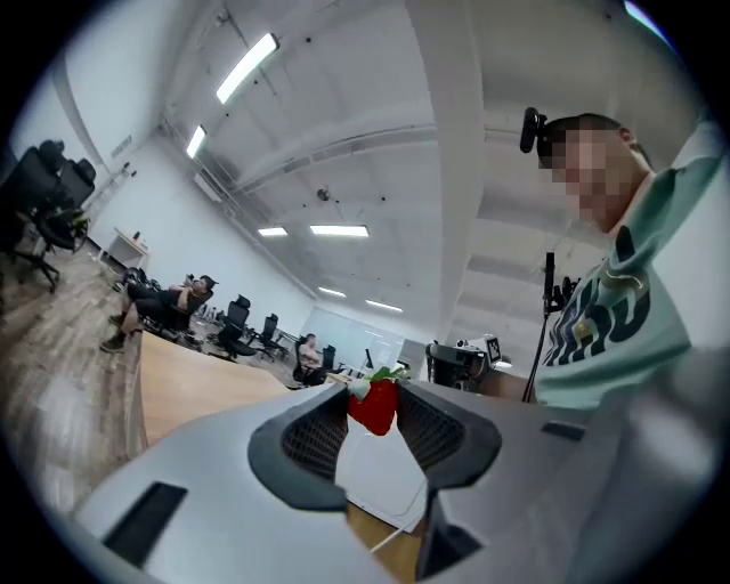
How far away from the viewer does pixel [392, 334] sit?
The camera is 5809 mm from pixel [392, 334].
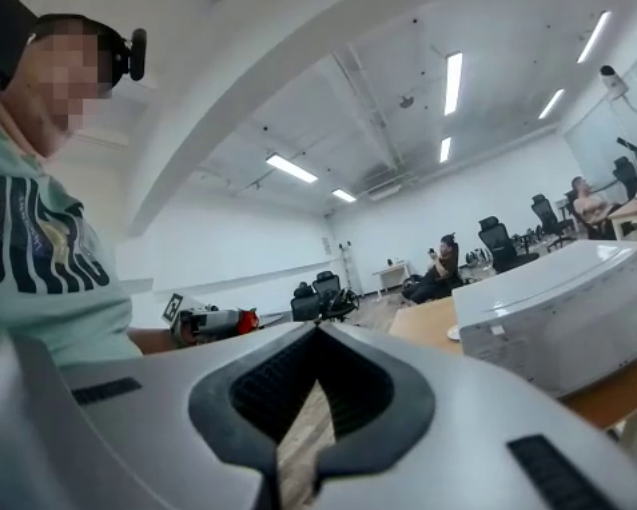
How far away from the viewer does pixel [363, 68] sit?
The camera is 1827 mm from pixel [363, 68].
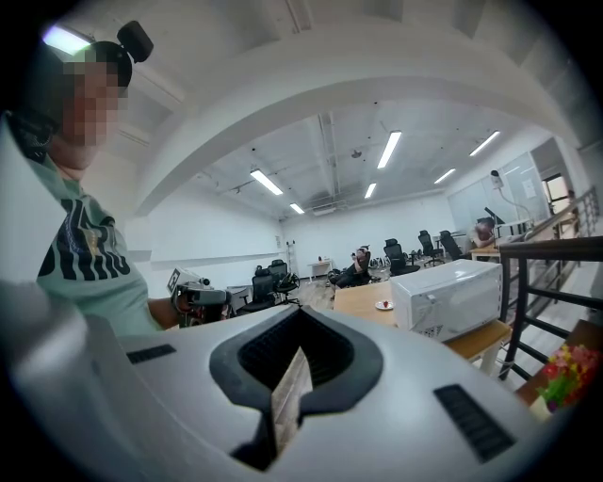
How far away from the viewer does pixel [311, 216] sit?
The camera is 6033 mm from pixel [311, 216].
